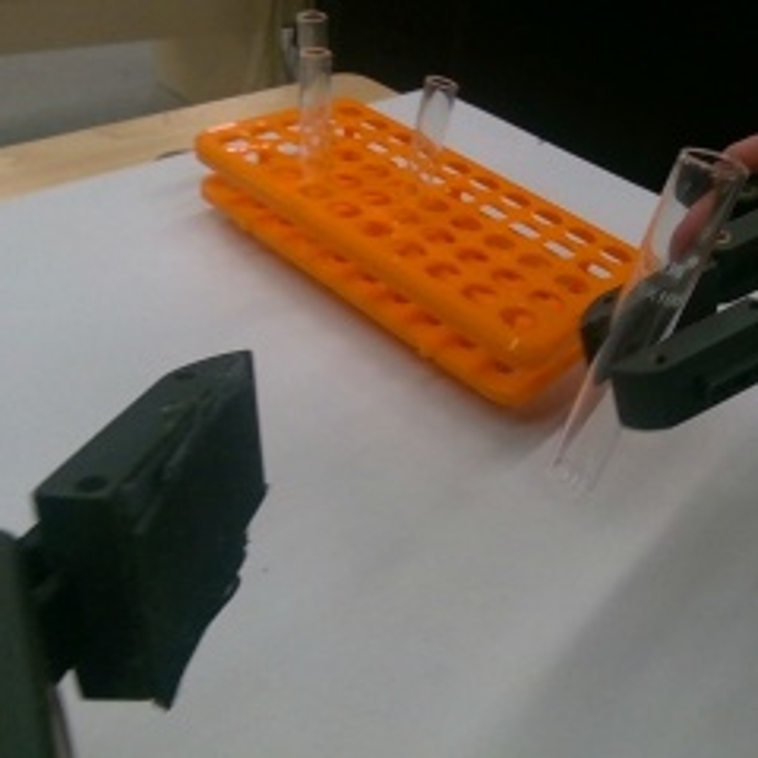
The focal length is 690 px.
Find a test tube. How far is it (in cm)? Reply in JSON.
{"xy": [705, 178], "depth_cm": 13.8}
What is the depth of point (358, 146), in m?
0.404
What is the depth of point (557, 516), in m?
0.287
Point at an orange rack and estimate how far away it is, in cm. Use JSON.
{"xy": [459, 260], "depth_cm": 33.9}
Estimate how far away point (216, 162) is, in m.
0.371
